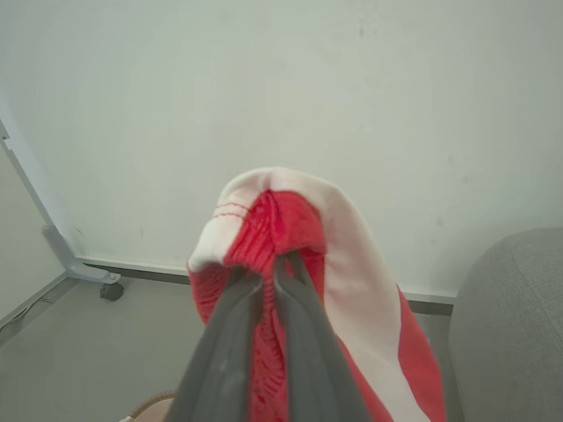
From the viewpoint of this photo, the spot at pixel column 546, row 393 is 228 millimetres away.
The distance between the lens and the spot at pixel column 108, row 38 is 575 millimetres.
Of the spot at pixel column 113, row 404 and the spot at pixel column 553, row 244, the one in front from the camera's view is the spot at pixel column 553, row 244.
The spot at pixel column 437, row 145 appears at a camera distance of 483 millimetres.
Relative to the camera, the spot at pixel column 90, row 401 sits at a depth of 576 millimetres.
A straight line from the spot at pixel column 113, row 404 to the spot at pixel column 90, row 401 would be 63 millimetres long.
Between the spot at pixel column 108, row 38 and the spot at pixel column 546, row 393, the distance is 847 millimetres.
